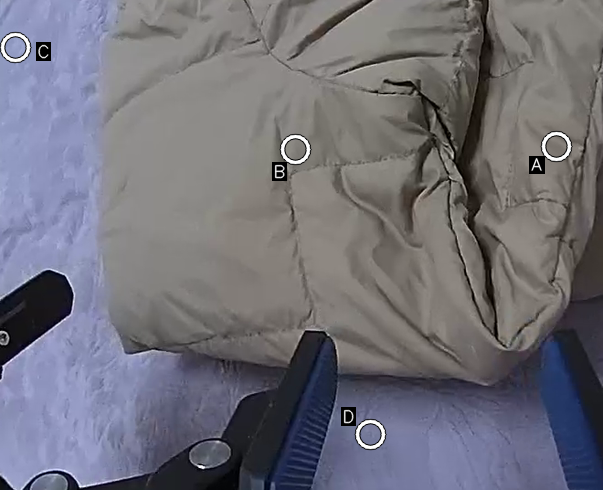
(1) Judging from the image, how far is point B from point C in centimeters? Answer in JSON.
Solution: {"estimate_cm": 65.8}
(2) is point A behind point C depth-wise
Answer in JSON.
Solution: {"estimate": false}
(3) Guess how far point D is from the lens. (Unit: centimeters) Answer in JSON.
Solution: {"estimate_cm": 27.6}
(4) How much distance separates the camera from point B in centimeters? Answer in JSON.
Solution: {"estimate_cm": 20.7}
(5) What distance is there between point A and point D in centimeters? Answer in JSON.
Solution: {"estimate_cm": 18.0}
